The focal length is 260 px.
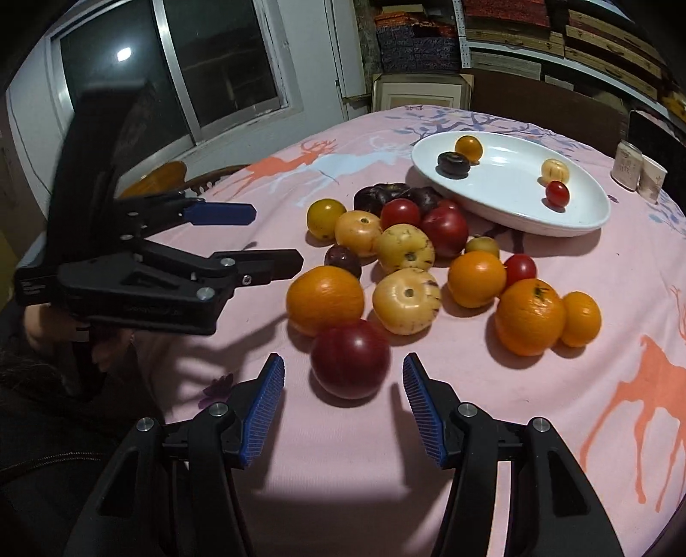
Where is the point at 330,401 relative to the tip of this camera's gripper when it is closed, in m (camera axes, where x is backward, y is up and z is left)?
(-0.009, -0.024, 0.009)

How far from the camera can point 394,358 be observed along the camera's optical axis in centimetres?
15.1

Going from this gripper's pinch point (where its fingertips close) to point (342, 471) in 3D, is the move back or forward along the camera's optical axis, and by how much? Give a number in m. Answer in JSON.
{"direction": "back", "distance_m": 0.019}

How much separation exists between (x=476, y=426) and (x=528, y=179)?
338mm

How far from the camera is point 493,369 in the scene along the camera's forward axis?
0.133 metres

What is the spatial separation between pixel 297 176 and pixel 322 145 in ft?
0.384

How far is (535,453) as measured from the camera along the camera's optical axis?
0.050 metres

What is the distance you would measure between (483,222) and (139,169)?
4.430 feet

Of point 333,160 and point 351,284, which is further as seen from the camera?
point 333,160

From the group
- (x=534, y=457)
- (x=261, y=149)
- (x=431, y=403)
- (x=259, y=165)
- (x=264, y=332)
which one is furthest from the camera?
(x=261, y=149)

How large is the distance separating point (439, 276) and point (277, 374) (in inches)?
5.31

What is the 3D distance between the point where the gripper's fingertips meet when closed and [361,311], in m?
0.033

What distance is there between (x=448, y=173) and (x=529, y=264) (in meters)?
0.174

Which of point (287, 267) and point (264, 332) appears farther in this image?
point (264, 332)

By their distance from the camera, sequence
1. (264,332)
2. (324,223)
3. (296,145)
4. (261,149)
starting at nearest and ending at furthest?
(264,332)
(324,223)
(296,145)
(261,149)

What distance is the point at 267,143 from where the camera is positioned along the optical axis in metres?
1.198

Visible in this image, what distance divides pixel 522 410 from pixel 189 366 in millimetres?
216

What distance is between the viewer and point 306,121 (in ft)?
4.165

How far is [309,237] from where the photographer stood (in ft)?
0.815

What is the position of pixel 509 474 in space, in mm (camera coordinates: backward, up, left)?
(-89, -91, -82)

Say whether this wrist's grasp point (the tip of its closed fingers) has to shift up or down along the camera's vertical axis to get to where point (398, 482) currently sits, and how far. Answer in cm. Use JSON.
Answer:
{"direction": "down", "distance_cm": 5.5}

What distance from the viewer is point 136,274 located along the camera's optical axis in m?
0.080

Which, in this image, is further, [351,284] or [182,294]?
[351,284]

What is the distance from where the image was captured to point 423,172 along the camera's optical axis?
234 millimetres

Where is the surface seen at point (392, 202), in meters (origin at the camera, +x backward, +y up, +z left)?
(-0.195, 0.070, -0.037)

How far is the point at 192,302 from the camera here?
8.4 cm

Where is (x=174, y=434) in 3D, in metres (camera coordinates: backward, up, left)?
(-0.065, -0.047, 0.057)
